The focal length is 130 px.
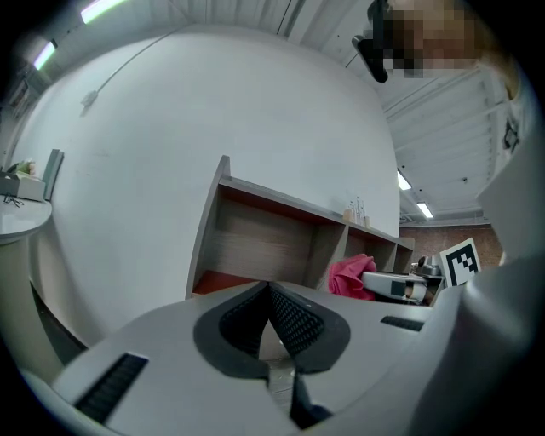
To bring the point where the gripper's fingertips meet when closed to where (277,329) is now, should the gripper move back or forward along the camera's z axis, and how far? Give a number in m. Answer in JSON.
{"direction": "back", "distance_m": 0.019}

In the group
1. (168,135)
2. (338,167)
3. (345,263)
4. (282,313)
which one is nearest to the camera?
(282,313)

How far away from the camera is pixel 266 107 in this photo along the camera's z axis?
1.334 feet

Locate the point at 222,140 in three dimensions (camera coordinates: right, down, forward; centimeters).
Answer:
(-15.4, -24.3, 35.4)

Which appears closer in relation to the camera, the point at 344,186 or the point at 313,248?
the point at 313,248

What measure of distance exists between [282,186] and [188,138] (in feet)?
1.115

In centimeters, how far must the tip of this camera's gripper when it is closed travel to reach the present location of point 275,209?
22.4

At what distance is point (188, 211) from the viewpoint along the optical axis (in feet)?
1.037

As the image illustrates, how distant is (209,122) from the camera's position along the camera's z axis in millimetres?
345

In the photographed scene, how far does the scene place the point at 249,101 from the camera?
1.277ft

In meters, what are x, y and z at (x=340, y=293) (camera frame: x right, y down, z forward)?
(0.109, 0.121, 0.174)

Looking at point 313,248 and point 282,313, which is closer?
point 282,313

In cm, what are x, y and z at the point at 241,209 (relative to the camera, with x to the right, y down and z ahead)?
(-8.6, -2.3, 35.7)

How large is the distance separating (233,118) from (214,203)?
1.125 ft

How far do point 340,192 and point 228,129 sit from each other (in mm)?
464

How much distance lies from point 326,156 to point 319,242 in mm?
343

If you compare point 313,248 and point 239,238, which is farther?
point 313,248

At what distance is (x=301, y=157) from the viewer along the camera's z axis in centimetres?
42.7

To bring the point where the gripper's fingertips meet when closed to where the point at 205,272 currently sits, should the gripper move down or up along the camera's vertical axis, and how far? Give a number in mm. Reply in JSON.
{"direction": "down", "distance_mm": 89}

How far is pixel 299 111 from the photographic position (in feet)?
1.469

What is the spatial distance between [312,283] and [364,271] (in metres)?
0.207

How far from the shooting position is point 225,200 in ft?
1.134

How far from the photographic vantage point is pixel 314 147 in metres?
0.449

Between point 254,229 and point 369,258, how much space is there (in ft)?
0.929

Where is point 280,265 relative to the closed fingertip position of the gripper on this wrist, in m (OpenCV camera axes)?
(0.019, 0.090, 0.266)

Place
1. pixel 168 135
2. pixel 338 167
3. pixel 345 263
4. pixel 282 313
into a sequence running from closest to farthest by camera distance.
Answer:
pixel 282 313
pixel 345 263
pixel 168 135
pixel 338 167

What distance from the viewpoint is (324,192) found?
1.453 ft
